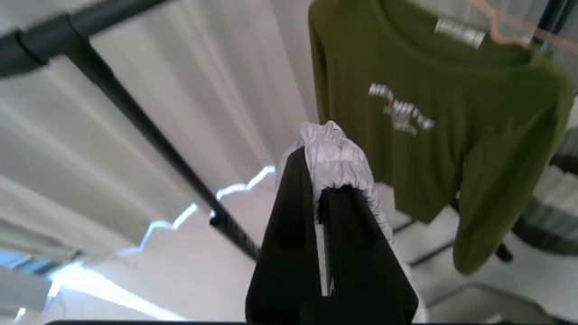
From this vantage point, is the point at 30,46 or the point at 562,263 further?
the point at 562,263

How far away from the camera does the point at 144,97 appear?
1.010 metres

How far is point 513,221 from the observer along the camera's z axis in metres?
0.524

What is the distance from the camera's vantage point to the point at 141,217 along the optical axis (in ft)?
4.742

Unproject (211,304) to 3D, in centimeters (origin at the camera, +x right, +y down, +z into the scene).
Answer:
(-32.2, 59.8, 123.9)

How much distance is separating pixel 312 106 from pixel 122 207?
990 millimetres

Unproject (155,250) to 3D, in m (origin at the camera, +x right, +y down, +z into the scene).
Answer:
(-0.662, 0.434, 1.463)

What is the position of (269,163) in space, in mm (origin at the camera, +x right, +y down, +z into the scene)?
(-93, -2, 1521)

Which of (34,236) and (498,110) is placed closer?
(498,110)

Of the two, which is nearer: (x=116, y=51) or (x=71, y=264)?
(x=116, y=51)

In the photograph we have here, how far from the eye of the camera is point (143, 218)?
1461 millimetres

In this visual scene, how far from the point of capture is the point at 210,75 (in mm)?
1042

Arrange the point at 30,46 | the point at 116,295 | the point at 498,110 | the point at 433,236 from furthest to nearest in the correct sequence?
1. the point at 116,295
2. the point at 433,236
3. the point at 498,110
4. the point at 30,46

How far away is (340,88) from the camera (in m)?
0.579

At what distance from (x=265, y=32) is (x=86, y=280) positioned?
4.875ft

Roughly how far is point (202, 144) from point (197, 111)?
0.589 ft

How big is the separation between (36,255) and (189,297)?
0.746 metres

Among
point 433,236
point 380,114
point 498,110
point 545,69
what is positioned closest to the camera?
point 545,69

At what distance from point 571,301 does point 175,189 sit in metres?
1.544

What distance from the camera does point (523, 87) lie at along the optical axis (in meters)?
0.348

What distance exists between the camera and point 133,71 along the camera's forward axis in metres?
0.935

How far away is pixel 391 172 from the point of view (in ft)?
2.306

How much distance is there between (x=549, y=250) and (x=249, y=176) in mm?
1250
